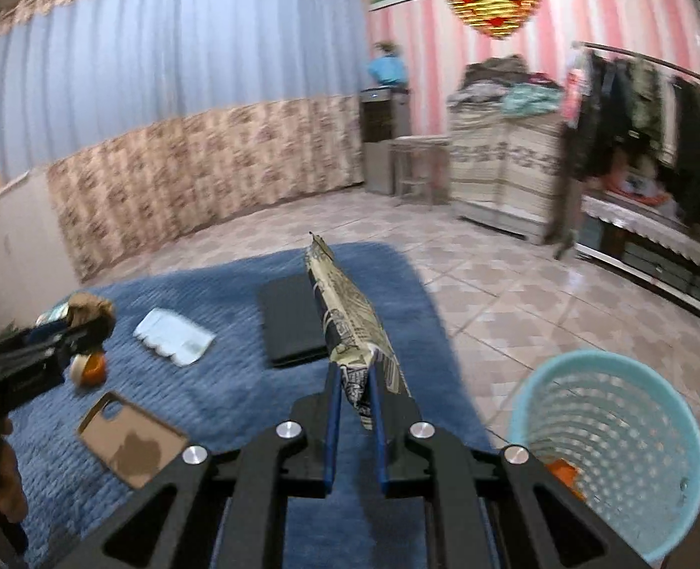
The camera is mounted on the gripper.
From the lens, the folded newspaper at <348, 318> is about 6 in away.
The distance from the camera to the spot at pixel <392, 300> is 15 in.
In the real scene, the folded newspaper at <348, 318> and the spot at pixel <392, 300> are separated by 10 in, point to point.
